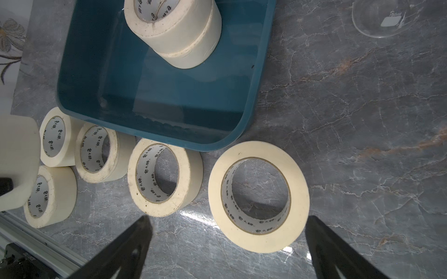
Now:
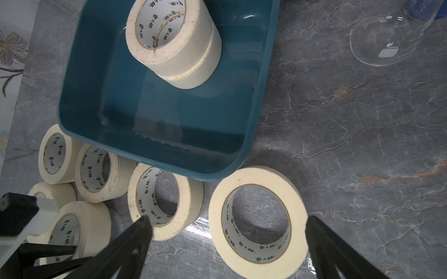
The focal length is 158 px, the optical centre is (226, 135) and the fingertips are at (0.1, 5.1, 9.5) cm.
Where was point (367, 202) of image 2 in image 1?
[367, 174]
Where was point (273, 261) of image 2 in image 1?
[273, 231]
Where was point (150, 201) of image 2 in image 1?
[150, 181]
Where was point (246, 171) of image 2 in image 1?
[246, 144]
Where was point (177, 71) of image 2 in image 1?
[176, 46]
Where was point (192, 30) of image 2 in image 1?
[192, 1]
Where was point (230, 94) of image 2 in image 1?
[230, 72]
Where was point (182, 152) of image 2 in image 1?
[182, 130]
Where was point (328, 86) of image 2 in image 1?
[329, 61]
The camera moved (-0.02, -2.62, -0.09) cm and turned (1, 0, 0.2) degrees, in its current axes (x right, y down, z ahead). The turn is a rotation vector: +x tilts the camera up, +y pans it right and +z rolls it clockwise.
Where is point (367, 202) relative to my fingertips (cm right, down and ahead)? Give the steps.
In image 1: (367, 174)
Lens distortion: small, but non-square pixels can throw off triangulation
Depth by eye: about 17.3 cm
Right of the camera: about 15.5 cm
Down from the camera: about 6.9 cm
From the fingertips = (right, down, depth) - fingertips = (15.5, 6.9, 17.3) - (0.1, 5.1, 9.5) = (15.4, 1.8, 7.8) cm
Between the fingers? no
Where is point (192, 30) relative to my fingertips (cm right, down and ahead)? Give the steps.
In image 1: (192, 1)
Lens distortion: small
With the camera's turn undone = (192, 1) rotated by (-1, 0, -0.2) degrees = (192, 6)
Parallax in y = 6 - 30 = -24 px
Pixels from centre = 6 - 135 = -129 px
Depth = (focal length * move down - pixels from centre * move ahead) / parallax = (158 * (-2.62) - (-129) * (-0.09)) / (-24) = (-413.96 - 11.61) / (-24) = -425.57 / (-24) = 17.7 cm
Right of the camera: about -3.8 cm
Down from the camera: about -11.0 cm
From the fingertips = (right, down, depth) - fingertips = (-3.8, -11.0, 17.7) - (0.1, 5.1, 9.5) = (-3.9, -16.1, 8.2) cm
Between the fingers? no
